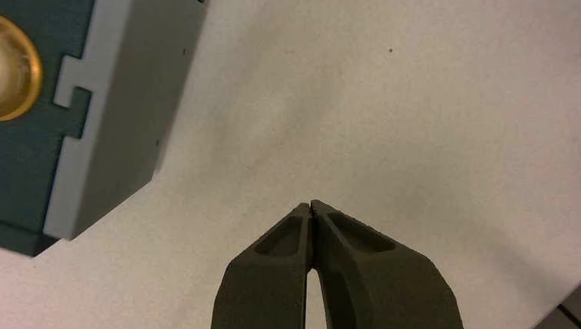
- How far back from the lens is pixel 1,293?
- Depth: 21.7 cm.
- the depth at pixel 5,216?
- Depth: 11.0 cm.
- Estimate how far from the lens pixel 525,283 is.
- 22.6 cm from the camera.
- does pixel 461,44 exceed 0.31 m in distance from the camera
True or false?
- False
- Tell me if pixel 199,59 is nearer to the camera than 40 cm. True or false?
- True
